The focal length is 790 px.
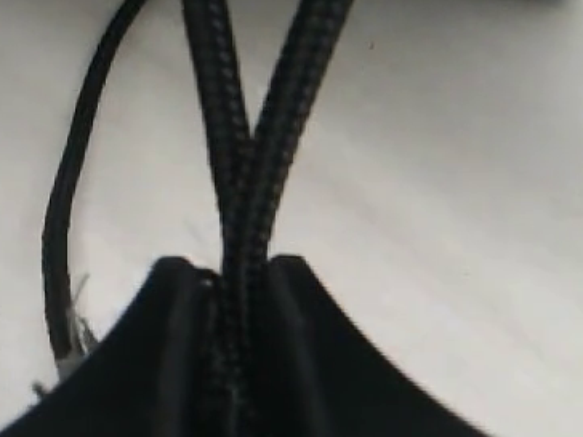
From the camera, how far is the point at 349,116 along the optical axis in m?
0.280

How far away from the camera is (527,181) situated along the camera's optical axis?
28.1 cm

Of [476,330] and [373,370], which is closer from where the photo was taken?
[373,370]

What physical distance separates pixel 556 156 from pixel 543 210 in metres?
0.024

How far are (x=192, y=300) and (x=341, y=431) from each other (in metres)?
0.036

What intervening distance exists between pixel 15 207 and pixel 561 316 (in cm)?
17.3

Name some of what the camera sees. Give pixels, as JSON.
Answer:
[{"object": "cord", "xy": [247, 156]}]

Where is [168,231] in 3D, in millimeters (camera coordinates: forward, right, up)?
(248, -39, -4)

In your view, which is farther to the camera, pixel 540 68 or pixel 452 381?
pixel 540 68

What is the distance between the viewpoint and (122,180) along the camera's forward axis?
0.253 m

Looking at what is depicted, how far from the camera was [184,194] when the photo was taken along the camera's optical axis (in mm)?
255

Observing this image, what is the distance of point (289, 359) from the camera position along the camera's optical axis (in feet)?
0.297

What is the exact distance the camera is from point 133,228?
247 mm

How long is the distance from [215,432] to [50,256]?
14.0 centimetres

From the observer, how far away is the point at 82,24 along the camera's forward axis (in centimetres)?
27.8

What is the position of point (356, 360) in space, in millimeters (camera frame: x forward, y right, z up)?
(88, 7, -15)

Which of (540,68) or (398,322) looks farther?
(540,68)

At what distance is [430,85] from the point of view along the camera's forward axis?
11.50 inches
